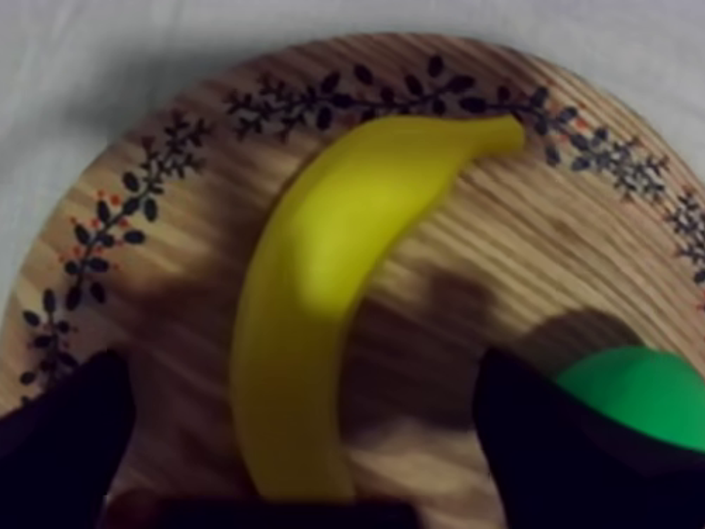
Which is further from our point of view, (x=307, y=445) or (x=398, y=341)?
(x=398, y=341)

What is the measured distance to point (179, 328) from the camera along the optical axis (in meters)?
0.174

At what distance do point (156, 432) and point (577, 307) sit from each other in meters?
0.152

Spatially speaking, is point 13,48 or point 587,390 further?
point 13,48

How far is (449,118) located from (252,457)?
0.388ft

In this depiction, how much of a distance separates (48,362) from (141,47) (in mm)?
116

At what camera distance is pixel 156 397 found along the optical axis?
0.176 metres

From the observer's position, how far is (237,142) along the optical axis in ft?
0.543

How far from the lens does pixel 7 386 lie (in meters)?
0.167

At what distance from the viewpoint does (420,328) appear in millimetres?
175

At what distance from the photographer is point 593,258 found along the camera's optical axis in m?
0.171

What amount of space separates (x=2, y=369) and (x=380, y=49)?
17.2 cm

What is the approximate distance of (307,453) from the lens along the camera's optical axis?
14.7cm

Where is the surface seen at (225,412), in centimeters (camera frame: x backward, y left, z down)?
(-17.8, 4.3, 5.1)

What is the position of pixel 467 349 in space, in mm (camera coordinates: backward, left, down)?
(-176, -38, 28)

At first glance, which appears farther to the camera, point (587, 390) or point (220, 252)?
point (220, 252)

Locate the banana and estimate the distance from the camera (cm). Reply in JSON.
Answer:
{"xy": [315, 282], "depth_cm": 13.9}

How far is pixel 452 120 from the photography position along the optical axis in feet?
0.505
